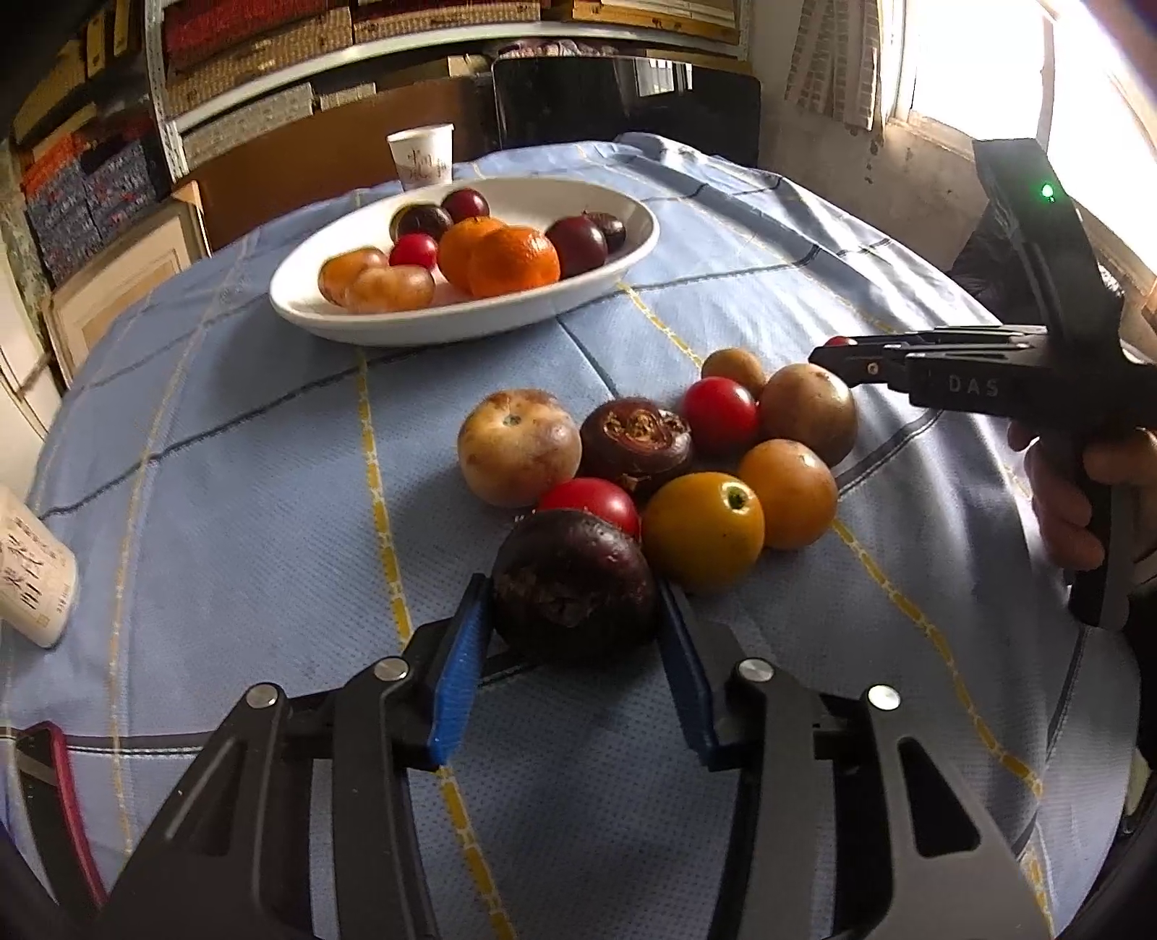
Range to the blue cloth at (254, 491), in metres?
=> Around 0.161 metres
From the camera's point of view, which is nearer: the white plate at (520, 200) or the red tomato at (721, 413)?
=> The red tomato
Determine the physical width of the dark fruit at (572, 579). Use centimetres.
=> Around 4.0 centimetres
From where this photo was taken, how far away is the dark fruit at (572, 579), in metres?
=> Around 0.100 metres
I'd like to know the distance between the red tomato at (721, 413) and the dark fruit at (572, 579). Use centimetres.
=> Around 9.0 centimetres
